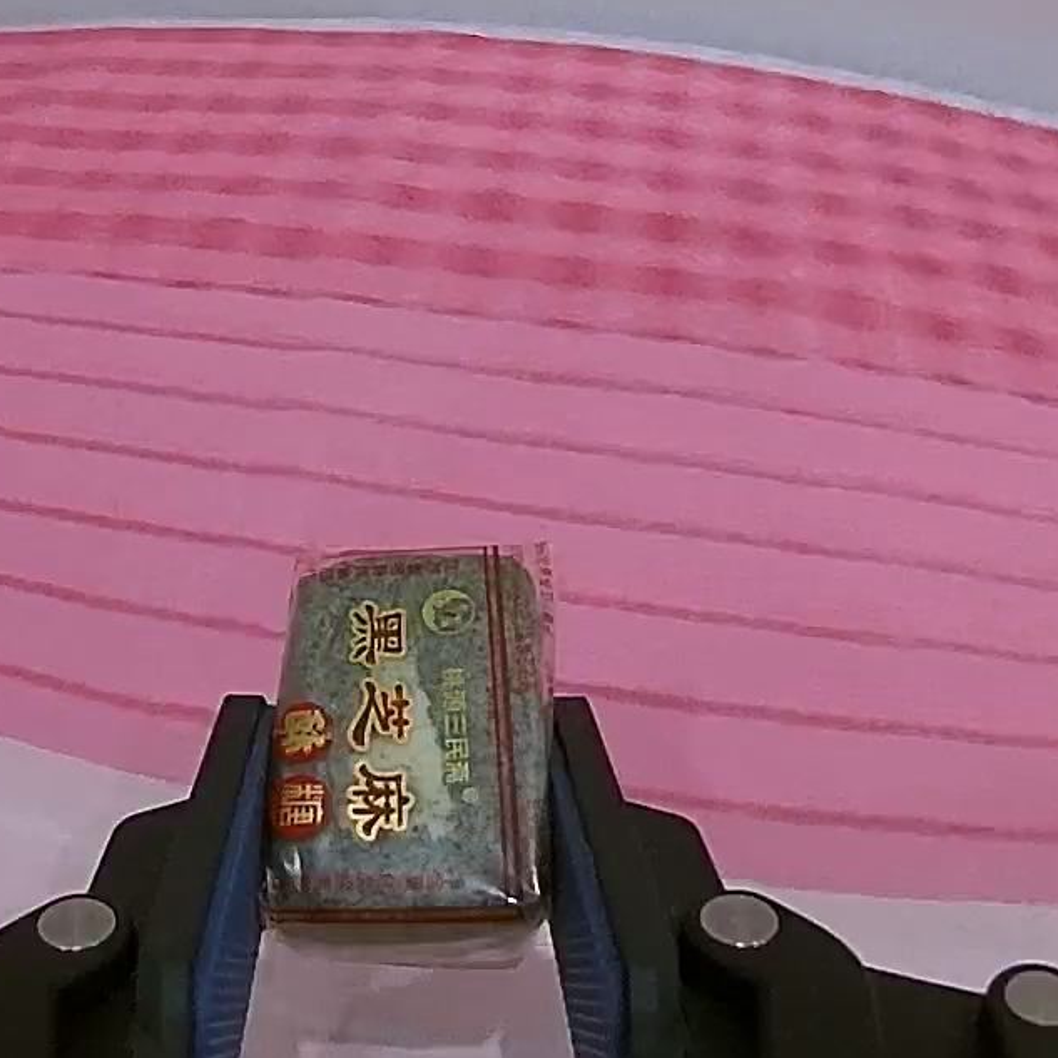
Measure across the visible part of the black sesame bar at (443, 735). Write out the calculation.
Actual span ≈ 2.9 cm
Endpoints: (276, 733), (547, 737)
Apparent span = sqrt((547 - 276)^2 + (737 - 733)^2) = 271 px
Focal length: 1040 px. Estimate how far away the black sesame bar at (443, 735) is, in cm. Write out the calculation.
Depth = focal length * actual span / apparent span = 1040 * 2.9 / 271 = 11.1 cm
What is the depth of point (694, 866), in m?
0.085
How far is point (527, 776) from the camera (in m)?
0.106
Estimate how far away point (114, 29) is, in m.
0.388
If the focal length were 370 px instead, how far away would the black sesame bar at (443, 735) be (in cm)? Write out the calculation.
Depth = focal length * actual span / apparent span = 370 * 2.9 / 271 = 4.0 cm
